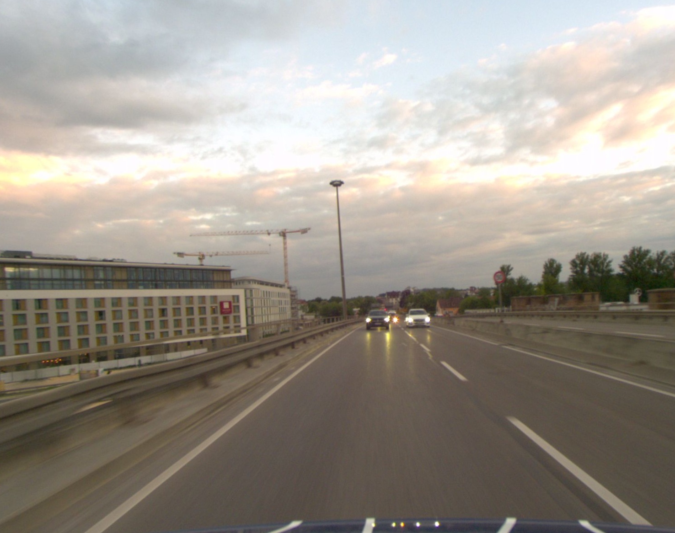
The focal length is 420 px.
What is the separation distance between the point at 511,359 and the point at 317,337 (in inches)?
422

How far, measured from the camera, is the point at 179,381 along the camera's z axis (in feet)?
21.2

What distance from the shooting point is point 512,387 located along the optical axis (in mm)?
7782

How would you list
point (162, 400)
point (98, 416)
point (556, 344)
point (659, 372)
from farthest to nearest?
point (556, 344) → point (659, 372) → point (162, 400) → point (98, 416)

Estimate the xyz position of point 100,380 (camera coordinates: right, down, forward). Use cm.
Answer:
(-3657, 1810, 6717)

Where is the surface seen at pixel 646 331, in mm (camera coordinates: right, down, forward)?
(14357, 2974, 17826)

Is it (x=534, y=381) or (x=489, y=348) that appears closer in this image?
(x=534, y=381)

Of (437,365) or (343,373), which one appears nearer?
(343,373)

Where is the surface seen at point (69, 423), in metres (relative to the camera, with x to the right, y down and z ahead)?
(-2.61, 1.56, 4.20)

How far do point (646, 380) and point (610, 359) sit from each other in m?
2.14

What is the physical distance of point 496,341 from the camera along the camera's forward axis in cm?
1757

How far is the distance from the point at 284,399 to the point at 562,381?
5.80 m

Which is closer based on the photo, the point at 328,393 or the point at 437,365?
the point at 328,393

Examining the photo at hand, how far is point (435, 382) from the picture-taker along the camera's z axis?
869 cm

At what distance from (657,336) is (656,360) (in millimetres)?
9669

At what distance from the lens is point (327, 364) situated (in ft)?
41.1

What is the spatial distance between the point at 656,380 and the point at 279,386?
302 inches

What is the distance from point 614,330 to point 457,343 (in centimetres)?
895

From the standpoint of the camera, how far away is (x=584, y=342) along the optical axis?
11073mm

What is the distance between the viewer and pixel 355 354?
14905mm

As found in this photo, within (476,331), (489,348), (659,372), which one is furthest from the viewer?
(476,331)

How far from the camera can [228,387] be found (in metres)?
8.36

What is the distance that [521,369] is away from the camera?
9892 mm
